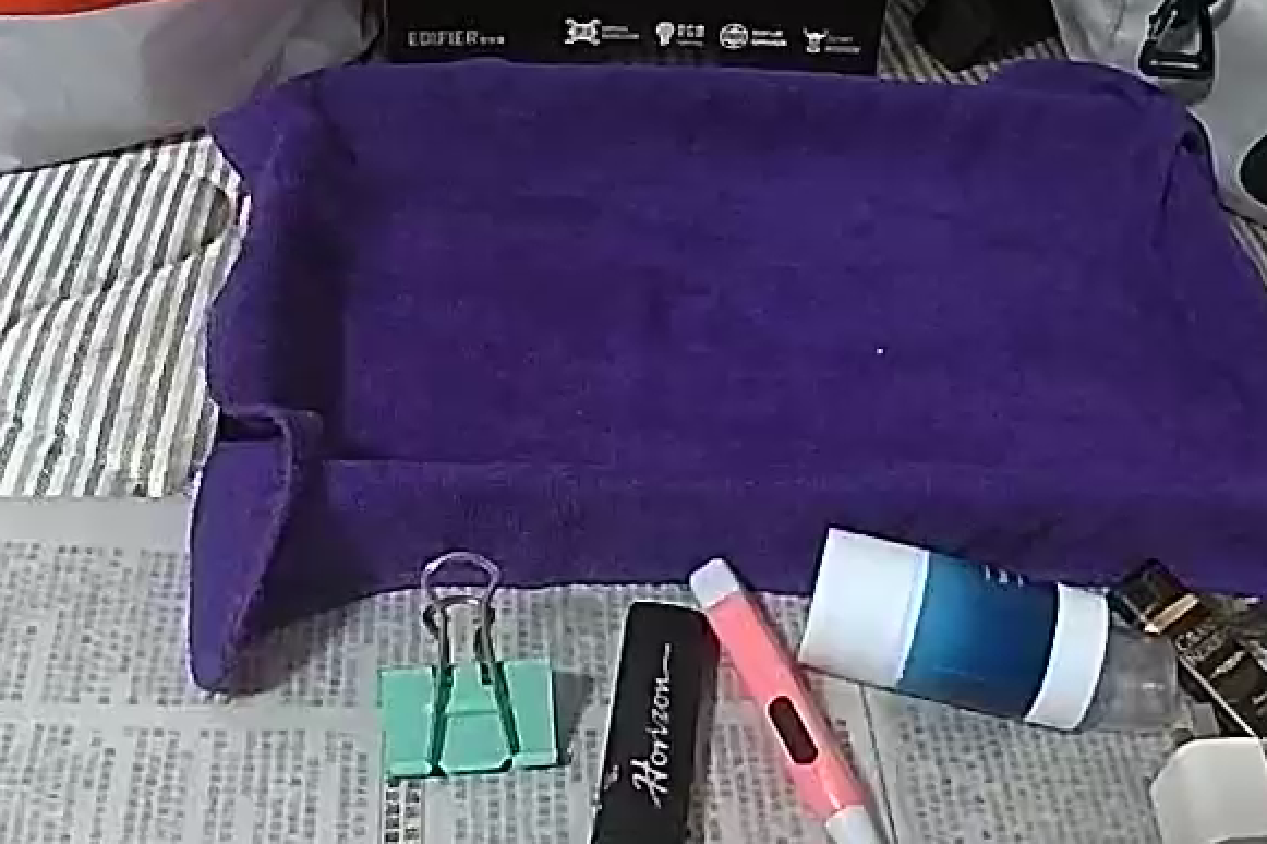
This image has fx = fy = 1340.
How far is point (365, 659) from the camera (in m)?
0.346
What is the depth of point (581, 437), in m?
0.392
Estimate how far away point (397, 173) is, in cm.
47.1
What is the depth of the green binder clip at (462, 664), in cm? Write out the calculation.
Real span: about 3.8 cm
Edges: (382, 671), (535, 658)
Span in pixels = sqrt((535 - 382)^2 + (671 - 658)^2) = 154 px
Depth = focal length * real span / span in pixels = 1340 * 3.8 / 154 = 33.1 cm
